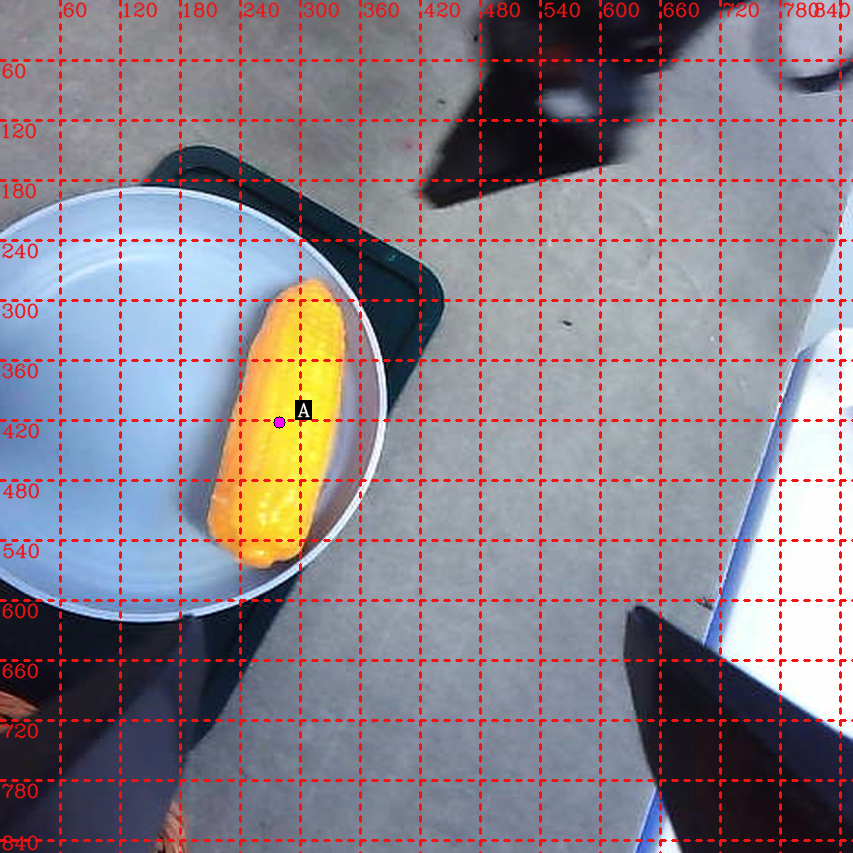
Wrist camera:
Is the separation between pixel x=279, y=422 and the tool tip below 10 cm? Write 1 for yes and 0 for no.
0
